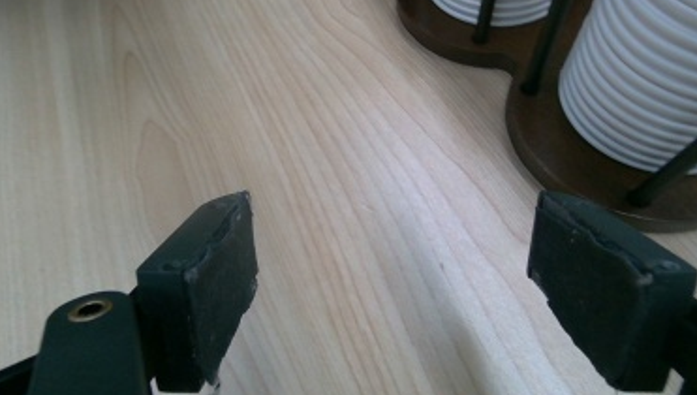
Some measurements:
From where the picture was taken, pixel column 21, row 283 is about 18.5 centimeters away.
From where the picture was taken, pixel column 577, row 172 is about 16.1 centimeters away.
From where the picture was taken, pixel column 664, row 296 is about 6.3 centimeters away.
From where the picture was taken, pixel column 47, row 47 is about 25.8 centimeters away.
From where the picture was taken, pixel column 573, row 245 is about 8.1 centimeters away.
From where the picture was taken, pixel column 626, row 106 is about 14.0 centimeters away.
